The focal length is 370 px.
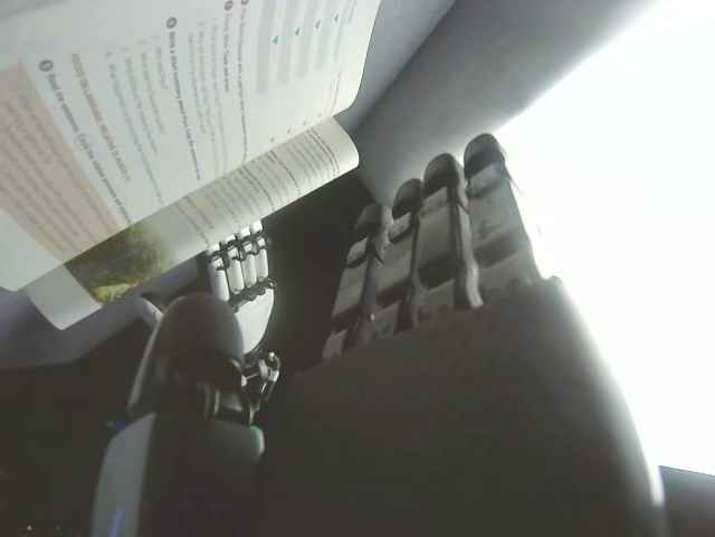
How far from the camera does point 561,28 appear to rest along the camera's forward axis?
307 mm

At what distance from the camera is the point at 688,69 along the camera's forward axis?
27.4 cm

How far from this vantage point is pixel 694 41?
0.263 meters

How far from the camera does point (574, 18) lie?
0.297 metres

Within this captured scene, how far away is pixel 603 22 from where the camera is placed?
0.288 meters
